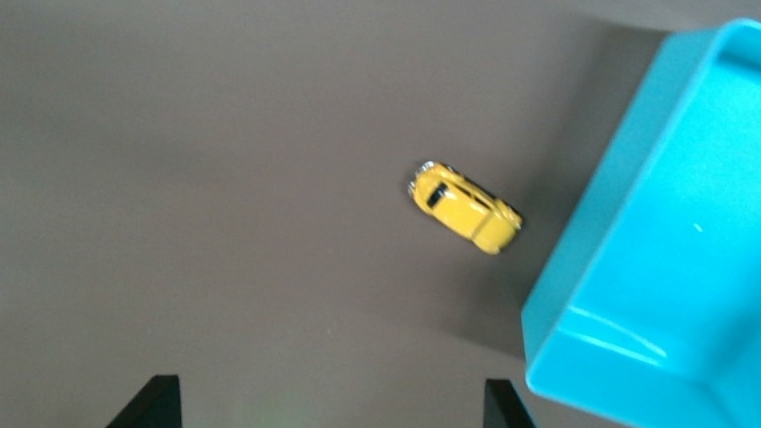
**Does the bin at (581, 318) sit on the left-hand side of the gripper in this picture? Return a boolean.**
false

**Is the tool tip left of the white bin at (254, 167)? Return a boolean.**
not in view

**Tell me the horizontal and vertical moves to align the end effector with the car at (467, 207). [centimetres]**
right: 9.9; up: 1.9

